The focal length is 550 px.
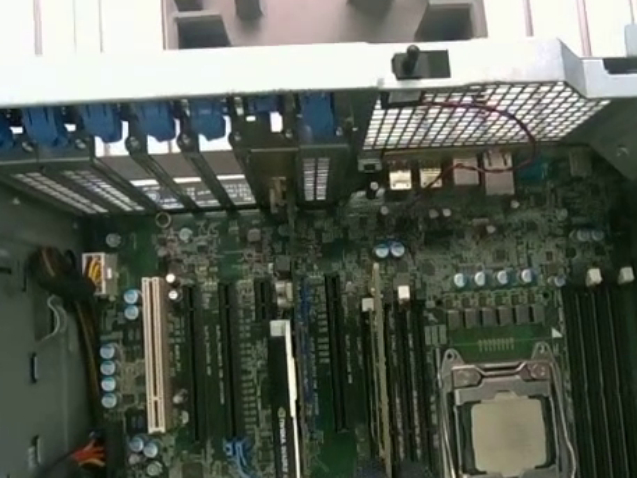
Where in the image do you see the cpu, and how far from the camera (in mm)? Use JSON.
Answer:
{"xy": [506, 432], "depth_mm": 307}

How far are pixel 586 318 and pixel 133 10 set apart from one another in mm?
345

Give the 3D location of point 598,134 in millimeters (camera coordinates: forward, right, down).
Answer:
(283, 147, -55)

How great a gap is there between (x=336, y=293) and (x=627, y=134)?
0.172 metres

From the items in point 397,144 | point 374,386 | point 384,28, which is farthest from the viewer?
point 384,28

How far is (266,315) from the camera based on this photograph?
0.322 meters

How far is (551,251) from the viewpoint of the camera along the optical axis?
1.088 feet

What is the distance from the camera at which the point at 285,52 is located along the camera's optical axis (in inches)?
7.39

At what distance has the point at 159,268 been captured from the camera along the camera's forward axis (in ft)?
1.071

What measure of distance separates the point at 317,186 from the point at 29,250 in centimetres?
14.1

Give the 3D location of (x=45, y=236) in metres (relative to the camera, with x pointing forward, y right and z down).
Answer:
(0.285, -0.136, -0.001)

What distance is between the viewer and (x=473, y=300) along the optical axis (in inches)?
12.82

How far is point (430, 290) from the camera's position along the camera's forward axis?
0.327 meters

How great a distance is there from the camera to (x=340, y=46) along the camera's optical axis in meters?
0.189

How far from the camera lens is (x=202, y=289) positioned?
0.326 meters

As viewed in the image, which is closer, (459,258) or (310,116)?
(310,116)

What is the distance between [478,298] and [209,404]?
169 mm
